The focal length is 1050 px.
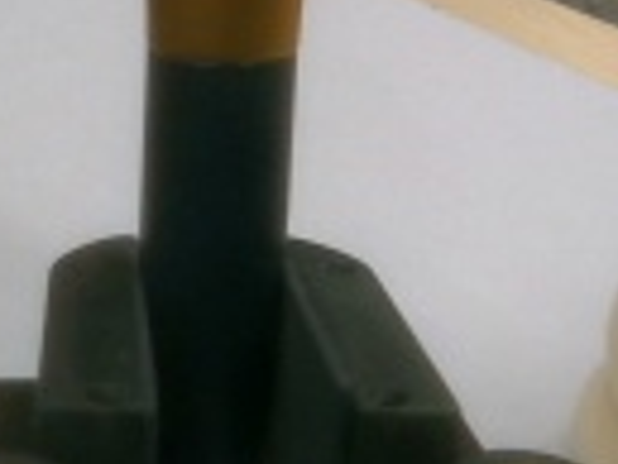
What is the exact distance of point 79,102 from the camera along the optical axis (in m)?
0.424

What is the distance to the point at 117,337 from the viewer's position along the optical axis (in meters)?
0.080

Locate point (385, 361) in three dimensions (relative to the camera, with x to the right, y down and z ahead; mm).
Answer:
(5, 10, 79)

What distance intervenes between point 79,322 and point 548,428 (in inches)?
9.34

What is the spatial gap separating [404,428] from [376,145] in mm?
348

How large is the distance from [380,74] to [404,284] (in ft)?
0.486

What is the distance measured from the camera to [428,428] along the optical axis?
0.073 meters

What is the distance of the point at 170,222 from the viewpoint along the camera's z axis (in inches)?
3.22

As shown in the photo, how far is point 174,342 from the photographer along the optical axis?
0.088 meters

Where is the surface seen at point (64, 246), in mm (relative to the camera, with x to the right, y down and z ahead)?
(-83, 5, 345)

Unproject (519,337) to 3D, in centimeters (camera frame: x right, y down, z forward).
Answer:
(6.2, 3.2, 33.2)

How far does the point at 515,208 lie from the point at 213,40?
32.6 centimetres

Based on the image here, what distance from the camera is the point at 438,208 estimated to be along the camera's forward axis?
386 mm

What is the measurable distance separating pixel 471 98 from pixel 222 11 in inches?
15.40

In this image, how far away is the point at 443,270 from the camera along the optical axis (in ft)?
1.166

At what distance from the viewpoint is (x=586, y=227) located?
0.385 meters

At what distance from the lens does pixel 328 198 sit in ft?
1.263
